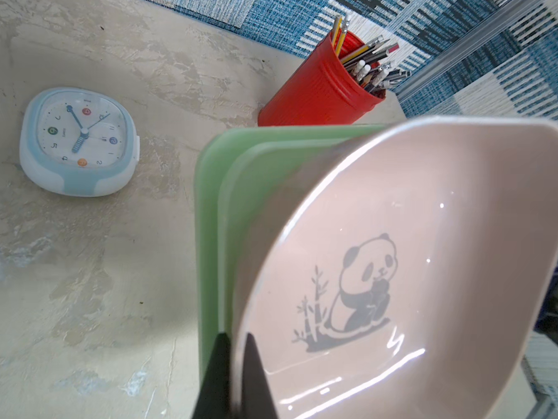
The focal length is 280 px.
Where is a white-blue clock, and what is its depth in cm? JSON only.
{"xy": [80, 141], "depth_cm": 25.7}
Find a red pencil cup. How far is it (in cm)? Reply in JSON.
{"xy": [321, 97], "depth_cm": 35.3}
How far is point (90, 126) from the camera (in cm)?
26.6
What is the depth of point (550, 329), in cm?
18.4
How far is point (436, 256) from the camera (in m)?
0.136
